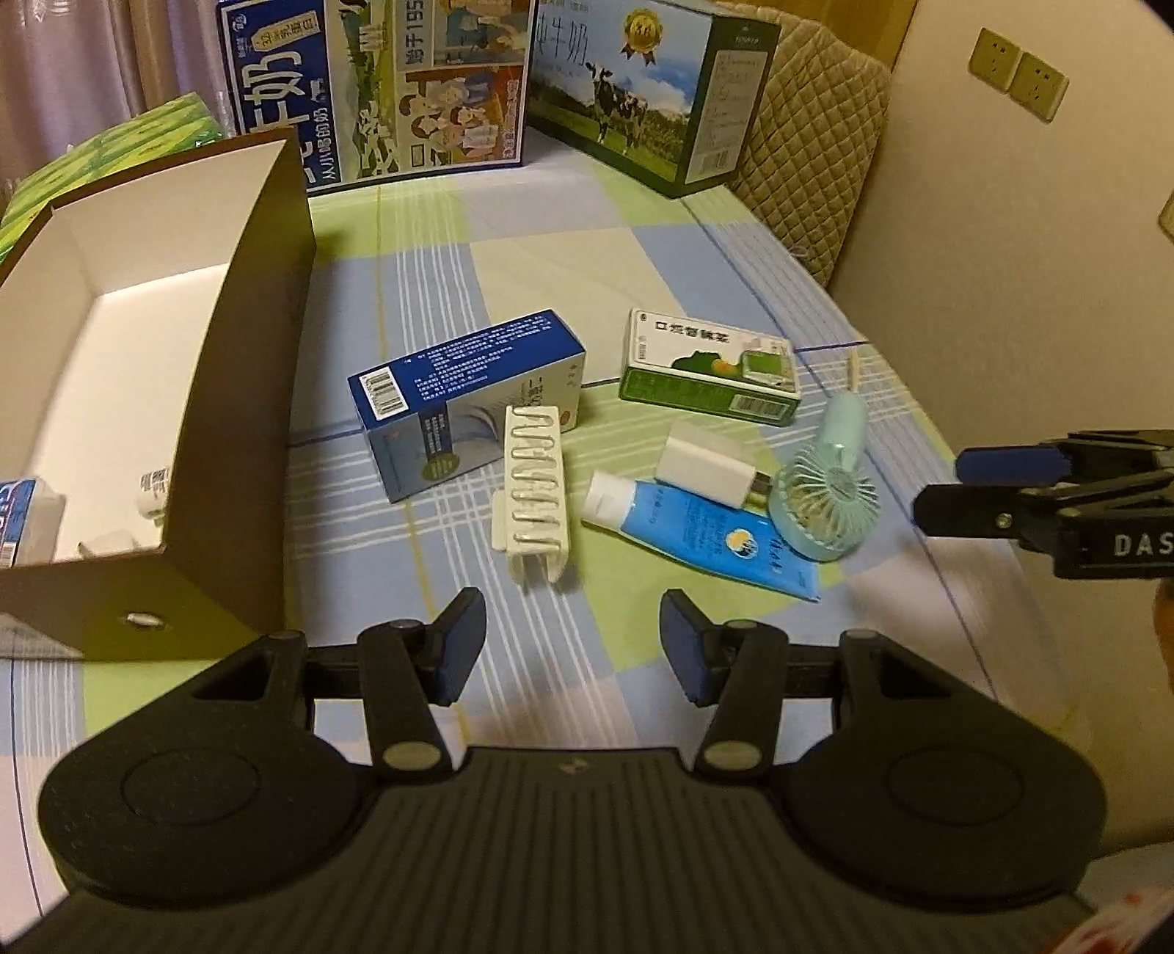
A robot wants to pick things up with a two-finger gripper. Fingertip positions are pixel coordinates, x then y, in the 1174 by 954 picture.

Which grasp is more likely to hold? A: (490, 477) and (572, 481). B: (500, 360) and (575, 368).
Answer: A

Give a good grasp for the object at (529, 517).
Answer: [[485, 480], [577, 481]]

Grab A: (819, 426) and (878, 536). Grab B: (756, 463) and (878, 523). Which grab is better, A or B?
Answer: B

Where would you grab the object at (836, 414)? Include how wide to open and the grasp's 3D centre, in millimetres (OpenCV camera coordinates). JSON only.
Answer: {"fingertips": [[764, 467], [812, 575]], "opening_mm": 72, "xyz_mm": [123, 30, 298]}

